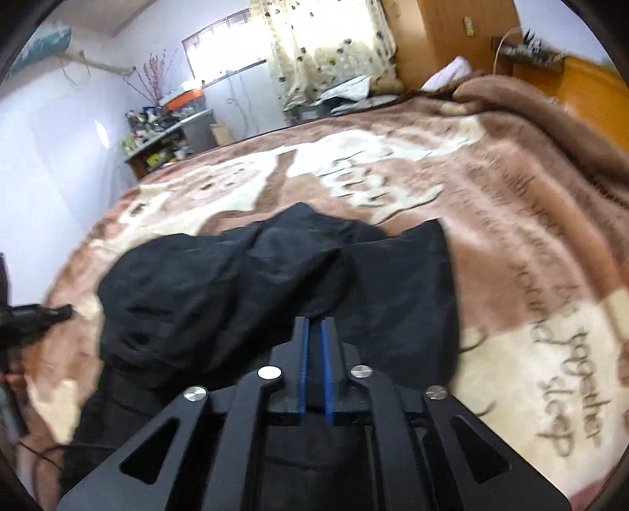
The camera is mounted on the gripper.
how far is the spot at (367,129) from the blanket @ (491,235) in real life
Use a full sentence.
The spot at (367,129) lies at a distance from the blanket @ (491,235) of about 57.5 cm.
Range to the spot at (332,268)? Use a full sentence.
The z-distance from the camera to the spot at (332,268) is 20.3 cm.
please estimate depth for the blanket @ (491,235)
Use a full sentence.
The depth of the blanket @ (491,235) is 25.4 cm.
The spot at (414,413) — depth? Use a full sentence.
The depth at the spot at (414,413) is 6.0 cm.
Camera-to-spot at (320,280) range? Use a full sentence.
The depth of the spot at (320,280) is 20.1 cm.
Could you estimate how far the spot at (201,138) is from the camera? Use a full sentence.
The distance from the camera to the spot at (201,138) is 148.9 cm.
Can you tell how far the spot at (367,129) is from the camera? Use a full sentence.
Along the camera's viewing axis, the spot at (367,129) is 67.4 cm out.
